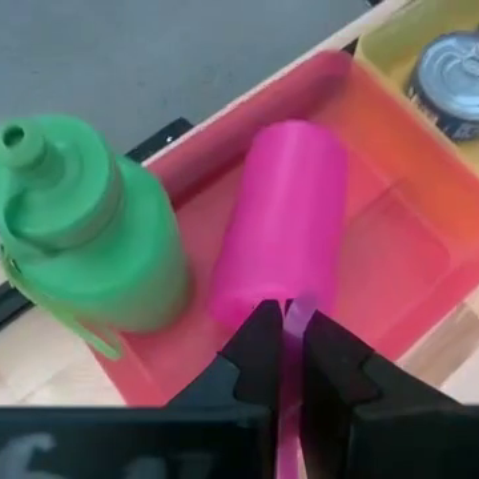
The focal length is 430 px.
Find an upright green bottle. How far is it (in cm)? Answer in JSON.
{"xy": [77, 218], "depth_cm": 13.9}
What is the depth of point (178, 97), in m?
1.448
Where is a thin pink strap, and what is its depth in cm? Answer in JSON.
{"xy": [293, 319], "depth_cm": 9.2}
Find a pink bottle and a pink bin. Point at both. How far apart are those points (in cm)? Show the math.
Pink bottle: pixel (282, 218), depth ≈ 25.0 cm
Pink bin: pixel (443, 200), depth ≈ 31.4 cm
Gap in the image plane ≈ 12.4 cm
Depth gap = 31.4 - 25.0 = 6.4 cm
Straight-line distance = √(gap in the image plane² + depth gap²) = √(12.4² + 6.4²) = 14.0 cm
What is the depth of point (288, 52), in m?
1.512
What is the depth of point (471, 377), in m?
0.302
